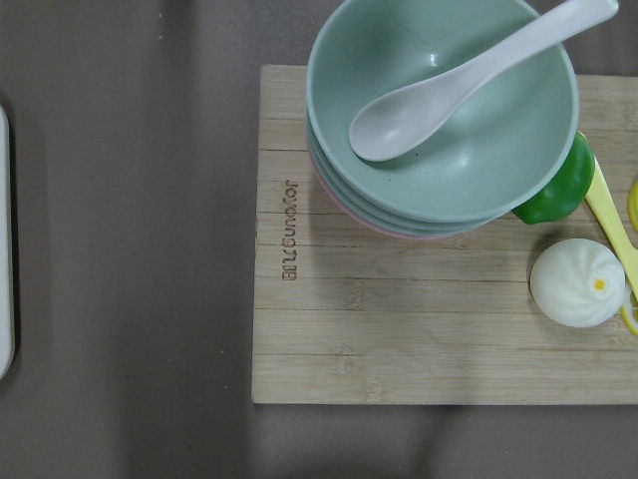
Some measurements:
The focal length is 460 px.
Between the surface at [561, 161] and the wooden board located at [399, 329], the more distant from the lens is the wooden board located at [399, 329].
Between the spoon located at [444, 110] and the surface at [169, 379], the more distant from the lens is the surface at [169, 379].
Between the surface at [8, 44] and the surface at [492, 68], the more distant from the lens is the surface at [8, 44].
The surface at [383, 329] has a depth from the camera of 32.1 cm.
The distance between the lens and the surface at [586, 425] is 33.3 cm.
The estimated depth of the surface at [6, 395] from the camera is 32.7 cm.
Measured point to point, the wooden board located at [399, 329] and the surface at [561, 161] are 15.5 cm apart.
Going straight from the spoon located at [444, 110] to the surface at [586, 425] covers 25.4 cm.
